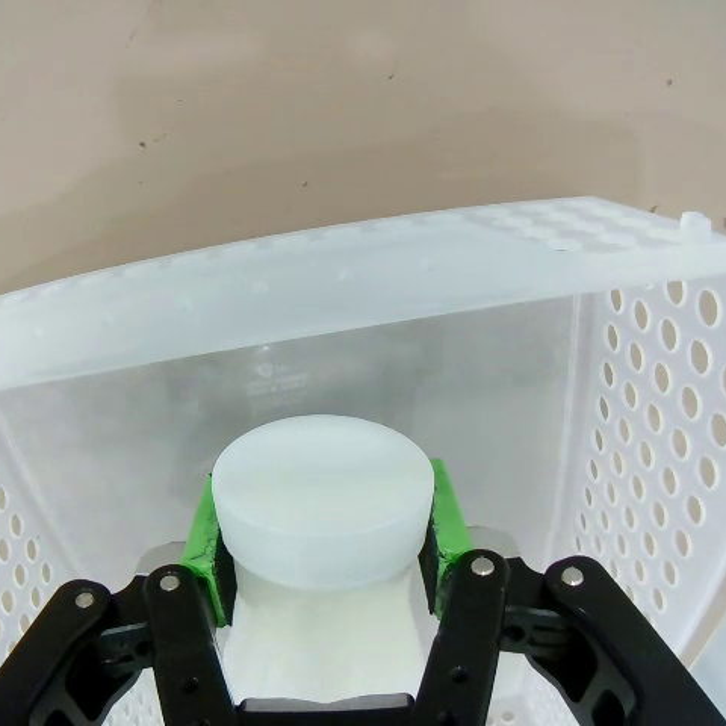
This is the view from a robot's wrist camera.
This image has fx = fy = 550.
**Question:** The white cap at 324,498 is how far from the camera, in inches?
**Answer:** 4.7 inches

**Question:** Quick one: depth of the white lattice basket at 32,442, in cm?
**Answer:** 15.9 centimetres

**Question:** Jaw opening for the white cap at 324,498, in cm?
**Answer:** 4.8 centimetres

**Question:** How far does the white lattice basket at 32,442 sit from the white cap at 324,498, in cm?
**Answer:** 10.2 centimetres

